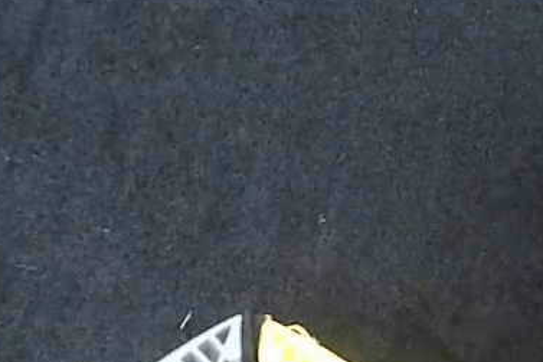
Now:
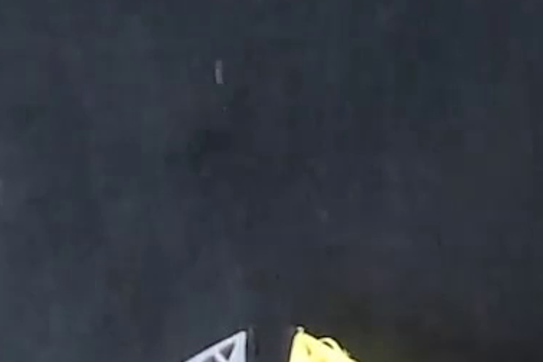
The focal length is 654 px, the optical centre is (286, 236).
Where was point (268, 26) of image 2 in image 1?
[253, 282]
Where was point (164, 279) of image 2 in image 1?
out of view
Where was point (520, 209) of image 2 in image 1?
out of view
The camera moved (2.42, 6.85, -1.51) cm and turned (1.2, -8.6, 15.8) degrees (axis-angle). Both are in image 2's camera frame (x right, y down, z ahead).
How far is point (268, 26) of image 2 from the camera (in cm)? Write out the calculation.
Same point in image 1: (253, 282)
Lens distortion: small
Without the rotation = (253, 282) rotated by (-1.2, 8.6, -15.8) degrees = (366, 290)
Parallax in y = 290 - 26 = 264 px
Pixels from centre = 290 - 236 = 54 px
Depth = (focal length * move down - pixels from centre * move ahead) / parallax = (654 * 6.85 - 54 * (-1.51)) / 264 = (4479.9 - (-81.54)) / 264 = 4561.44 / 264 = 17.3 cm
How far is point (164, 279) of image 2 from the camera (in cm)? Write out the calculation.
Same point in image 1: out of view, so can't triangulate
Depth by eye ~ 15.7 cm
